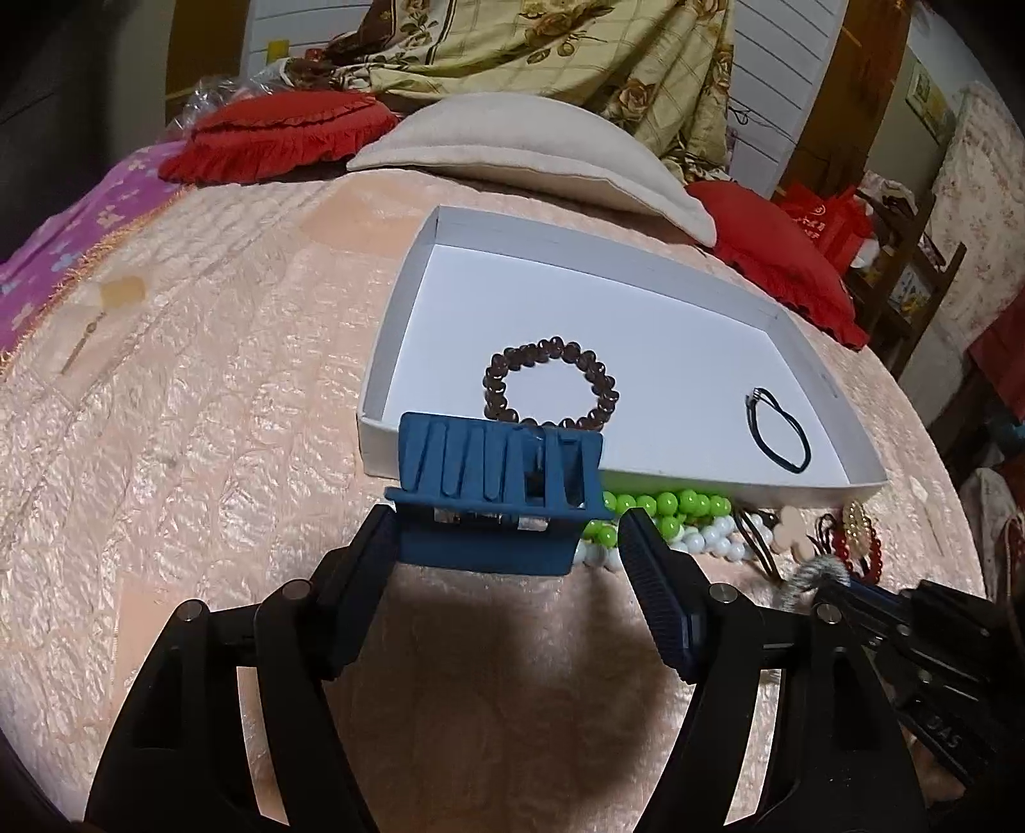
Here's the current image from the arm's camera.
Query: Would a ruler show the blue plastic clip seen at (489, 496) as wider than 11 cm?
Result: no
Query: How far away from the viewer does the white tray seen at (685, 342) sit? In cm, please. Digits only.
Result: 26.5
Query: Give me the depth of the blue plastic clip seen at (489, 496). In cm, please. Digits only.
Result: 10.3
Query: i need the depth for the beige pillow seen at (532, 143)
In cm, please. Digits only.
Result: 35.2
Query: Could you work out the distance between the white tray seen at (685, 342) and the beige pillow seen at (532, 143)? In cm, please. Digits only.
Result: 27.8
